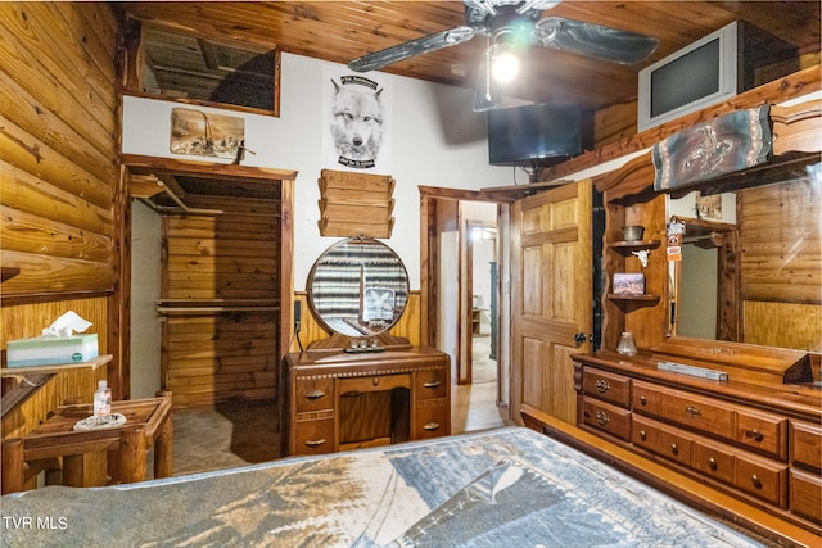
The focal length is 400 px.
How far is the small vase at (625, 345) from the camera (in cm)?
264.1
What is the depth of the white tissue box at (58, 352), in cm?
147.1
